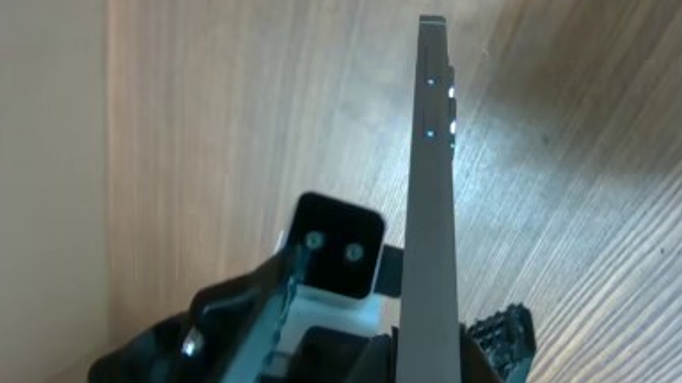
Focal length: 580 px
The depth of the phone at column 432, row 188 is 9.9 cm.
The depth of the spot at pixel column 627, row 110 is 31.7 cm.
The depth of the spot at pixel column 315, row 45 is 44.8 cm.
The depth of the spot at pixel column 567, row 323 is 41.2 cm.
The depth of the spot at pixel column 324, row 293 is 24.7 cm.
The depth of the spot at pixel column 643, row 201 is 33.5 cm.
